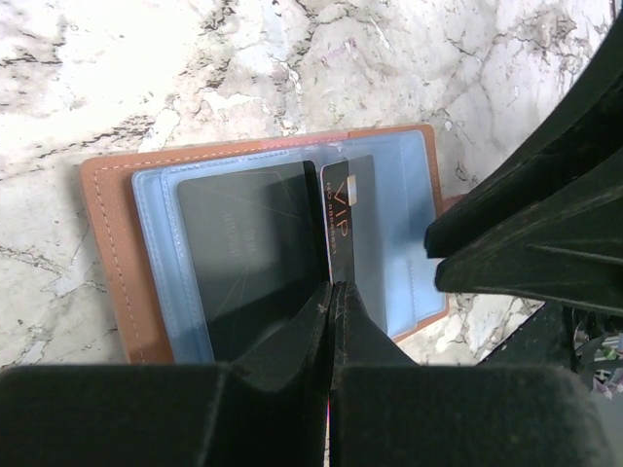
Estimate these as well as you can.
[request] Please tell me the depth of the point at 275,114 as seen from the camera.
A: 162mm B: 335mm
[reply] A: 162mm
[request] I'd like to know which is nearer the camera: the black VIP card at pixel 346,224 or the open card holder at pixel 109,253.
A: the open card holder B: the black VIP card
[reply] A: the open card holder
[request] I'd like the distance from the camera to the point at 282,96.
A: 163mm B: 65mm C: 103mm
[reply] A: 163mm
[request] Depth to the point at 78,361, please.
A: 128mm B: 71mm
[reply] A: 128mm
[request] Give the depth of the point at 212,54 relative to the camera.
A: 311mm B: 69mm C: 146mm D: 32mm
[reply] C: 146mm
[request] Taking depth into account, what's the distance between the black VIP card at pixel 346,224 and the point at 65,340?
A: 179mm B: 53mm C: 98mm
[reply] C: 98mm
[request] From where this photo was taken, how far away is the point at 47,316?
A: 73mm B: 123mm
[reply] B: 123mm
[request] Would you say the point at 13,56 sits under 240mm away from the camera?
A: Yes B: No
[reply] A: Yes
